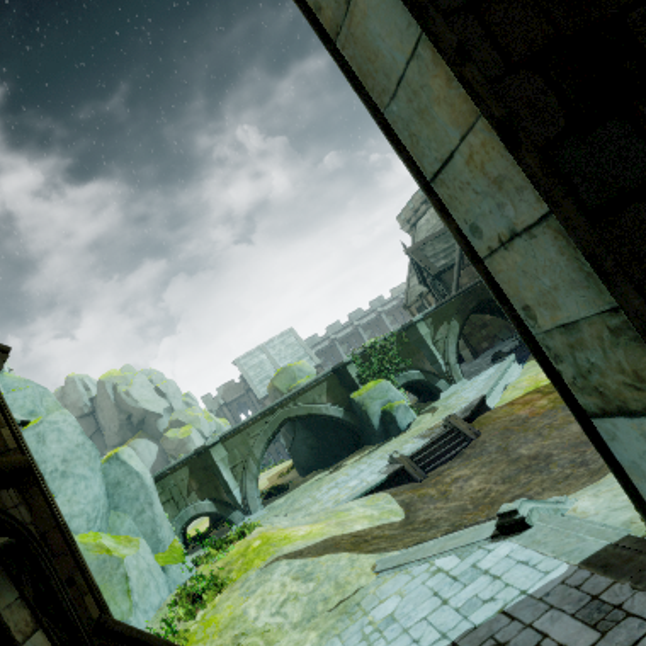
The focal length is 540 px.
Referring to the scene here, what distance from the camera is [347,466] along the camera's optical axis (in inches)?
1171

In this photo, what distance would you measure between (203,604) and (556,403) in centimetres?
1578

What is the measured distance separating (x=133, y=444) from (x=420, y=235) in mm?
38886

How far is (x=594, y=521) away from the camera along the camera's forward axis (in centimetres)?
1124

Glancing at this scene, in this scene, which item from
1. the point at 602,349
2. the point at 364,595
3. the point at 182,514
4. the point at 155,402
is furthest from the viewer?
the point at 155,402

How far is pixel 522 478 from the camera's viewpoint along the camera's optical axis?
17344 mm

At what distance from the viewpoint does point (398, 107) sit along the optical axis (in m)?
3.41

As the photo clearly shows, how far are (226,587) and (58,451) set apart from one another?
7677 millimetres

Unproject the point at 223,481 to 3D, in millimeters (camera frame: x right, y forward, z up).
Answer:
(-5692, 30460, -8915)

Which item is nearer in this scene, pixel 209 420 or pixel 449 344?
pixel 449 344

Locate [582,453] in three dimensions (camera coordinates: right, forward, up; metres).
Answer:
(7.87, 17.45, -3.98)

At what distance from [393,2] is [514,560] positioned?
33.3 feet

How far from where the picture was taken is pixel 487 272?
11.5ft

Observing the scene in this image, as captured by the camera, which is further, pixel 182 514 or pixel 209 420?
pixel 209 420

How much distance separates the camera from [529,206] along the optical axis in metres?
2.87

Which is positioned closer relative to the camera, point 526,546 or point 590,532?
point 590,532

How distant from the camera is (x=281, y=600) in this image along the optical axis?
14.1 metres

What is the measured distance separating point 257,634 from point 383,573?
3400 mm

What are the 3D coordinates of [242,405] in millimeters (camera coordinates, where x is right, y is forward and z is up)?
(-11080, 72579, -11047)

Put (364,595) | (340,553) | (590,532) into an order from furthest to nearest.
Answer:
(340,553), (364,595), (590,532)

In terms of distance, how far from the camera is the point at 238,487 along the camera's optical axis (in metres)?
30.8

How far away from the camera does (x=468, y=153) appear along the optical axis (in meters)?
3.07

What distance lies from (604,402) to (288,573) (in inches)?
537
